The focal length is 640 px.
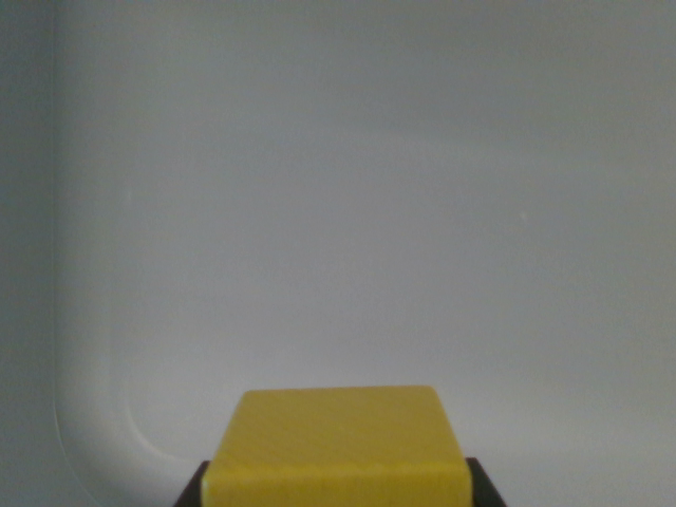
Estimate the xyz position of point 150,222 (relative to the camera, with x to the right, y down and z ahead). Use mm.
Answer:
(-116, -23, 391)

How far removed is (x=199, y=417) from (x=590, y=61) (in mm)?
320

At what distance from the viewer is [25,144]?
0.352 m

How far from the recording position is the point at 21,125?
348 mm

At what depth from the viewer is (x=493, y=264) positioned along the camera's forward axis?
397 millimetres

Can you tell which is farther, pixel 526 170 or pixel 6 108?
pixel 526 170

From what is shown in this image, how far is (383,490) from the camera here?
0.358 ft

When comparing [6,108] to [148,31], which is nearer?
[6,108]

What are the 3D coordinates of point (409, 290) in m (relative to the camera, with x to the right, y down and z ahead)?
(0.041, 0.019, 0.398)

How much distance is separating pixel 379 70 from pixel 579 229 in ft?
0.507

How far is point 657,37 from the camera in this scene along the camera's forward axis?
38.4cm

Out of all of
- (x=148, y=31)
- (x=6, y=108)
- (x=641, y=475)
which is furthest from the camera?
(x=641, y=475)

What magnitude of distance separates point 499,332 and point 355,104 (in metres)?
0.165

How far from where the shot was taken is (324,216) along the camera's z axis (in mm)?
393

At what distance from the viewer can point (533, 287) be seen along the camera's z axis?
39.8cm

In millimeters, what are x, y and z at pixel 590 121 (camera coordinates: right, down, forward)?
(148, -83, 389)

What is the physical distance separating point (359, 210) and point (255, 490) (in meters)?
0.294

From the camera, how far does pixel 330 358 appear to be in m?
0.401

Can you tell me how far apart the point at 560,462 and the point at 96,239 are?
1.043ft

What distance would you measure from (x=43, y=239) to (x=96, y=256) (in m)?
0.032

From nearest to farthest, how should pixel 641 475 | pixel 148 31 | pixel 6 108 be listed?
pixel 6 108 → pixel 148 31 → pixel 641 475

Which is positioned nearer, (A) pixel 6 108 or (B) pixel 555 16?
(A) pixel 6 108

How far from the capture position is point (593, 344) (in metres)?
0.402
